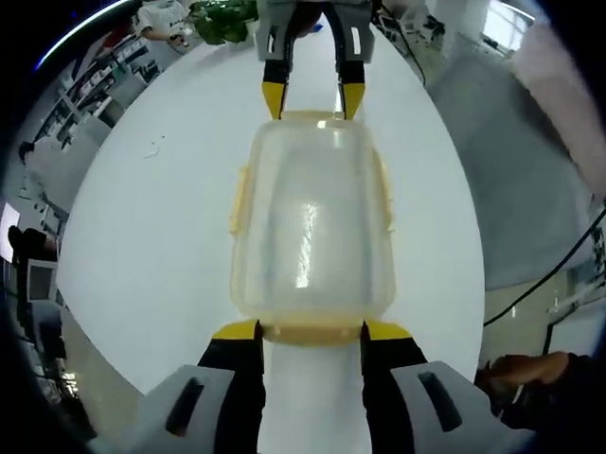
Query: depth of point (x=240, y=328)
Result: 0.090m
Query: What's the depth of point (x=264, y=114) in this frame?
Result: 0.310m
Query: What is the depth value of point (x=219, y=300)?
Result: 0.205m
Query: How far from the camera would you say point (x=361, y=60) is?
Result: 0.125m
